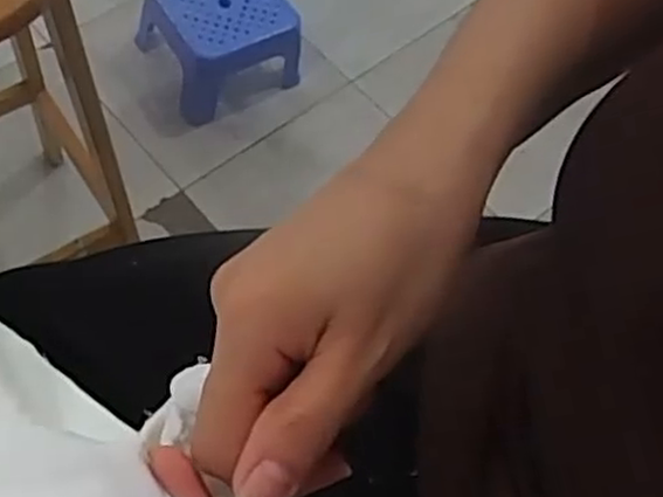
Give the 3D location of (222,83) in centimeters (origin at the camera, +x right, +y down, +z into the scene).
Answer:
(-19.0, -29.0, 144.2)

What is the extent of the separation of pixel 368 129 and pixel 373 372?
1.315 metres

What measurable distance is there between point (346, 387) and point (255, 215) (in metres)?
1.170

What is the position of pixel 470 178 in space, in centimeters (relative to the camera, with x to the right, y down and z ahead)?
(4.1, -2.2, 26.5)

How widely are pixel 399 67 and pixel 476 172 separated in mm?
1357

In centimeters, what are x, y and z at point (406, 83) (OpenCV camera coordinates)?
(13.4, -30.7, 158.0)

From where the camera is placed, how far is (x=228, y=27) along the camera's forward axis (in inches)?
54.11

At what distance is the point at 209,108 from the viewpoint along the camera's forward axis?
4.772 feet

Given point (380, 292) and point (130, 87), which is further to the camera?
point (130, 87)

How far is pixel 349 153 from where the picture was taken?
149.4 centimetres

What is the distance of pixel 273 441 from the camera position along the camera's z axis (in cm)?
22.4

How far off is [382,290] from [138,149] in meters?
1.200

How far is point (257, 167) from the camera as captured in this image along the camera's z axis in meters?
1.442

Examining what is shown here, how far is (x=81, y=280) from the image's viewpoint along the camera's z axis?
568mm

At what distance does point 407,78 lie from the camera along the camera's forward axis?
1596 mm

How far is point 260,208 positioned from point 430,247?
115.3cm

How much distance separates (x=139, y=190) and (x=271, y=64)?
336 mm

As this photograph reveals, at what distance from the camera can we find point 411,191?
10.12 inches

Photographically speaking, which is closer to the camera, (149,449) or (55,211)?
(149,449)

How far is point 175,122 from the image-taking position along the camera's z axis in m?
1.428
